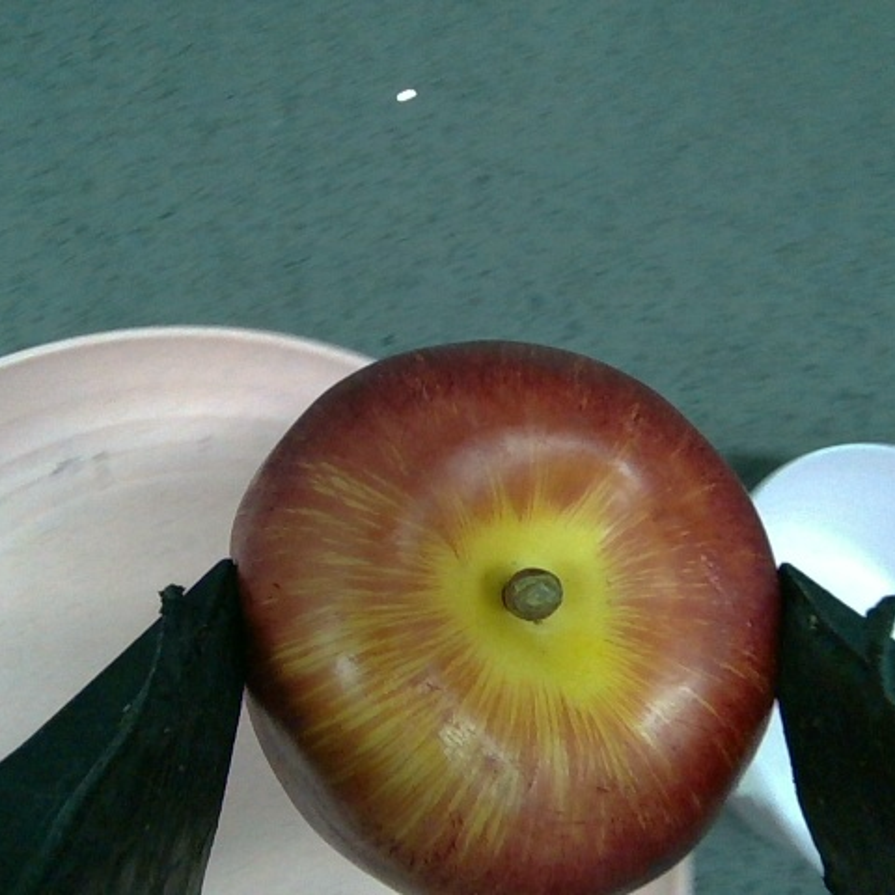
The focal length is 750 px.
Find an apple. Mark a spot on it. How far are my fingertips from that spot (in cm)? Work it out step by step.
Where the fingertips would meet: pixel (506, 594), depth ≈ 10.2 cm
Apple: pixel (509, 569), depth ≈ 8.8 cm
Forward = object depth − fingertip depth = 8.8 − 10.2 = -1.4 cm
Right of the fingertips ≈ -0.1 cm
Down from the fingertips ≈ -0.5 cm
Distance = √(forward² + right² + down²) = √((-1.4)² + (-0.1)² + (-0.5)²) = 1.5 cm
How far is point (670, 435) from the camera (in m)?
0.10
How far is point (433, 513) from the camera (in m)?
0.09
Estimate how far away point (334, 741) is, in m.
0.08
